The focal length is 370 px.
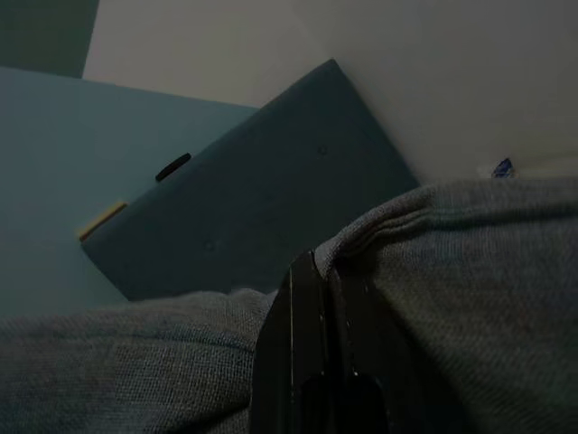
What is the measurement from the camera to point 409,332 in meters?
0.088

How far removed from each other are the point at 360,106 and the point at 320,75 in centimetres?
15.7

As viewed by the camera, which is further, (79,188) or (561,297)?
(79,188)

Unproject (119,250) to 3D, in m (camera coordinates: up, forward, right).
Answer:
(-0.084, 0.822, -0.380)

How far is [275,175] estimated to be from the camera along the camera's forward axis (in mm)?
959

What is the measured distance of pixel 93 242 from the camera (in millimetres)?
812

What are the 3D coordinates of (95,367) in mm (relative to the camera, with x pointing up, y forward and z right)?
(-40, 93, -50)

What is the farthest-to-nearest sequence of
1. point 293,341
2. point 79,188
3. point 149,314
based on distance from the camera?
point 79,188
point 149,314
point 293,341

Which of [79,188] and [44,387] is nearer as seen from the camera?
[44,387]

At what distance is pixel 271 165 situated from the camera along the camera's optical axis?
0.957 metres

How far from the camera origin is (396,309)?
0.304 ft

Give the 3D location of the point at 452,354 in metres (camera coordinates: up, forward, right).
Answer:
(-0.032, 0.081, 0.036)

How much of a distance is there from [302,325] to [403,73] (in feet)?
3.032

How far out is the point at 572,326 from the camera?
0.076 metres

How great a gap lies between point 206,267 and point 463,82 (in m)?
0.718

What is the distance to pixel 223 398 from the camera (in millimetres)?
87

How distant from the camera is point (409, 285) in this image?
0.094 m

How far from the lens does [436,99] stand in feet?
2.844

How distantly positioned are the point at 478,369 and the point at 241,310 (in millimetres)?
62

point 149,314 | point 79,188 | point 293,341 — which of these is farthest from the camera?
point 79,188

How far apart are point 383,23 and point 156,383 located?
3.006 feet

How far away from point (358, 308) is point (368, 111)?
1.083 metres

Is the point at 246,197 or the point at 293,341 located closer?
the point at 293,341
